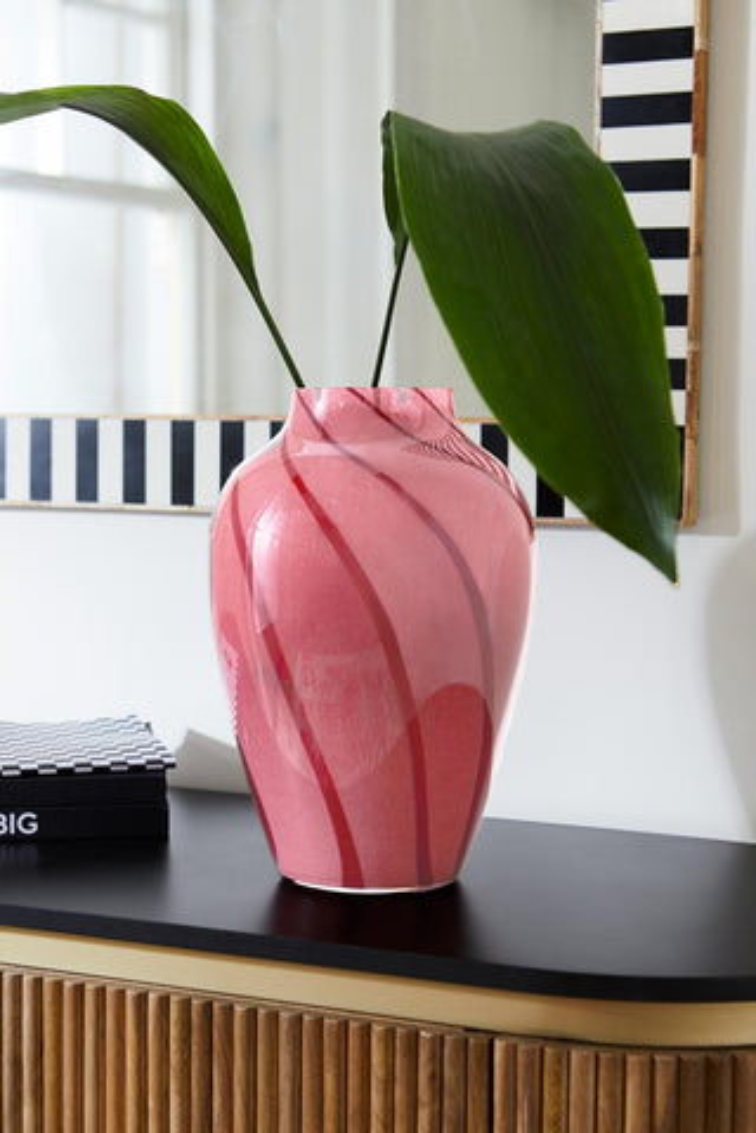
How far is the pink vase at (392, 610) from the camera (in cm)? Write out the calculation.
Endpoints: (370, 388), (370, 894)
Physical size ≈ 29.9 cm
Apparent size = 894 - 388 = 506 px
Focal length ≈ 2430 px
Distance = focal length × physical size / apparent size = 2430 × 29.9 / 506 = 143.6 cm
